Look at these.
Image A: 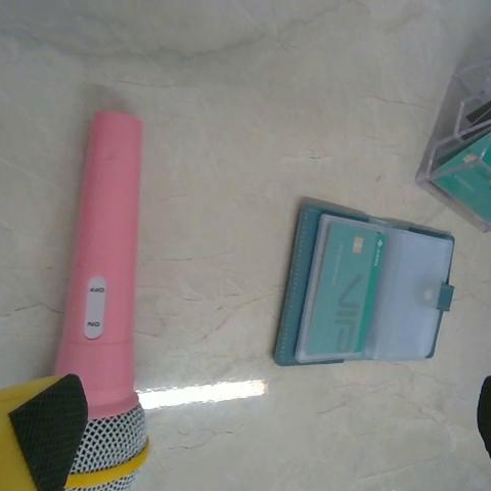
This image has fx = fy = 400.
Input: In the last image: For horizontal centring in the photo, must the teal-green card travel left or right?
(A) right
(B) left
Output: B
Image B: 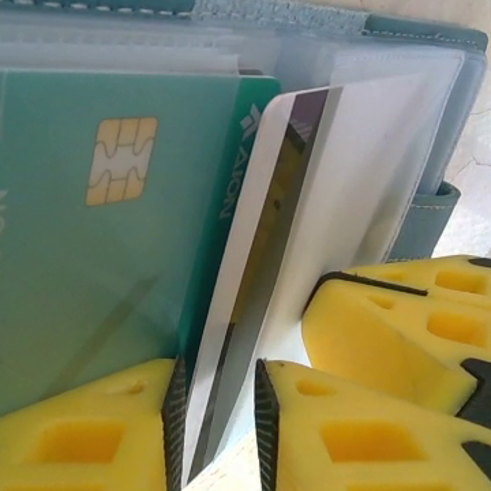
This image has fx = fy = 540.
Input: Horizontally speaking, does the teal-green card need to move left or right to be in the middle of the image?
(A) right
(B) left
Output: A
